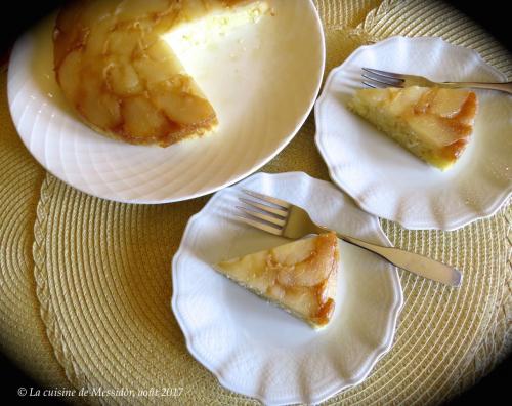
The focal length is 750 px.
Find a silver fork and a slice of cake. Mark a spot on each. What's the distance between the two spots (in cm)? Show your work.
Silver fork: pixel (304, 227), depth ≈ 57.5 cm
Slice of cake: pixel (422, 119), depth ≈ 59.9 cm
Offset across the image ≈ 12.9 cm
Depth offset = 59.9 - 57.5 = 2.4 cm
Total distance = sqrt(offset across the image^2 + depth offset^2) = sqrt(12.9^2 + 2.4^2) = 13.1 cm
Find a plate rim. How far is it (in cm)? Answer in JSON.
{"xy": [328, 391], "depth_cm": 52.4}
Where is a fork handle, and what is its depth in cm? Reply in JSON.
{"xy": [412, 261], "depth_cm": 56.2}
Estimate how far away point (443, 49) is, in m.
0.636
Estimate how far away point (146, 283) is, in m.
0.573
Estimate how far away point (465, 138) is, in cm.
59.4
